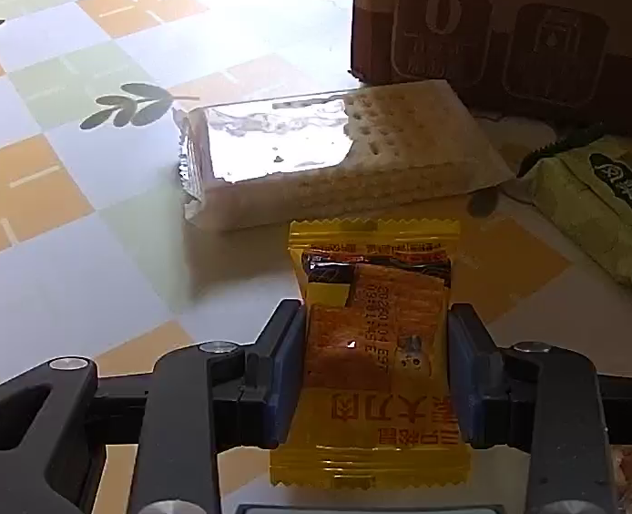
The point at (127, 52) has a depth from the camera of 29.7 centimetres.
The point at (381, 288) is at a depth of 14.4 centimetres.
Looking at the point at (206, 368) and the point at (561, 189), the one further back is the point at (561, 189).
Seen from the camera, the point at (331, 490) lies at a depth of 15.1 centimetres.
